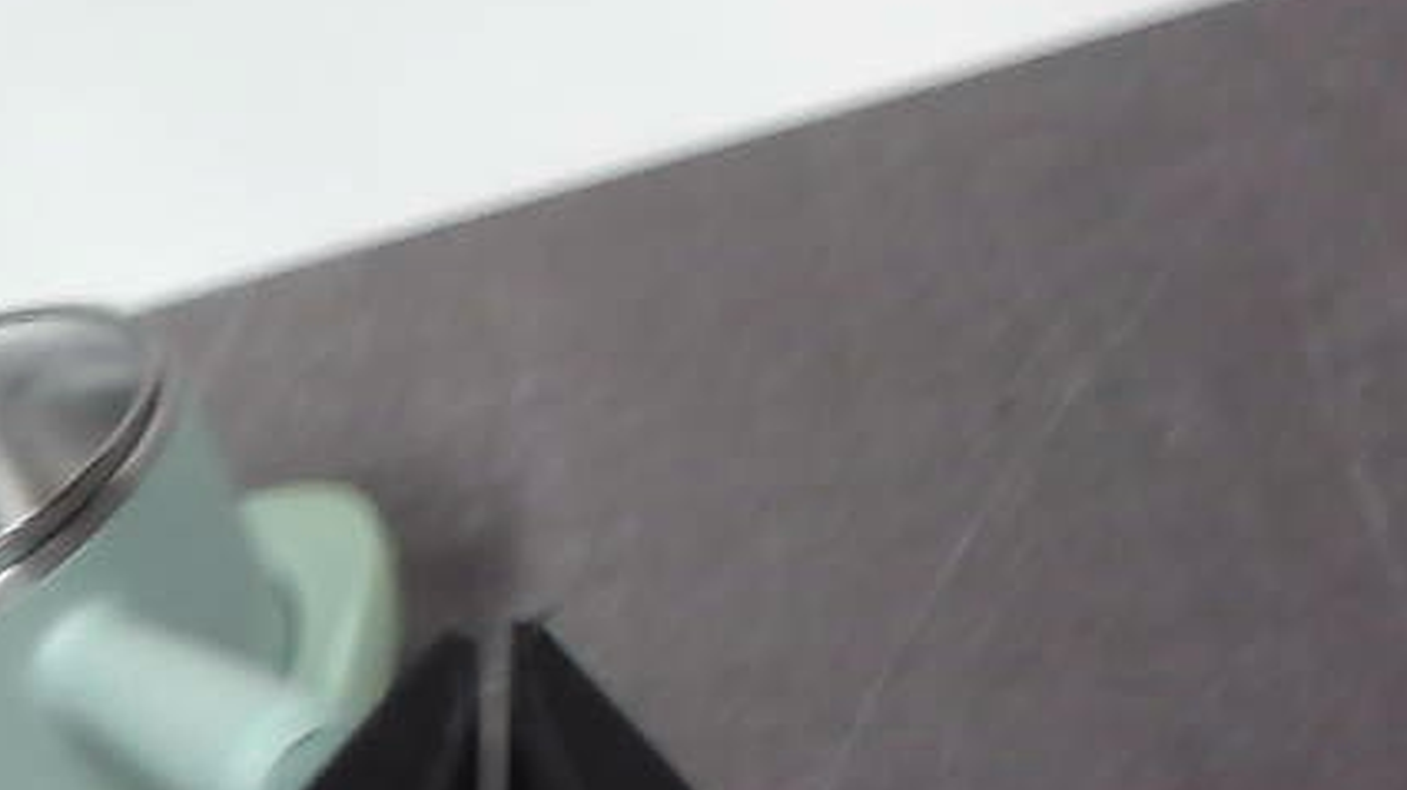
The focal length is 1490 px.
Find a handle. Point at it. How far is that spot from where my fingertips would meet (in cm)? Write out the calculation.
Where the fingertips would meet: at (496, 680), depth ~ 12.3 cm
Handle: at (217, 731), depth ~ 28.3 cm
Ahead = object depth - fingertip depth = 28.3 - 12.3 = 16.0 cm
Right of the fingertips ~ -5.1 cm
Down from the fingertips ~ 4.8 cm
Straight-line distance = sqrt(ahead**2 + right**2 + down**2) = sqrt(16.0**2 + (-5.1)**2 + 4.8**2) = 17.5 cm
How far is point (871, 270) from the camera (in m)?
0.59
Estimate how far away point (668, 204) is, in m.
0.70
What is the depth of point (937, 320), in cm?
54.3
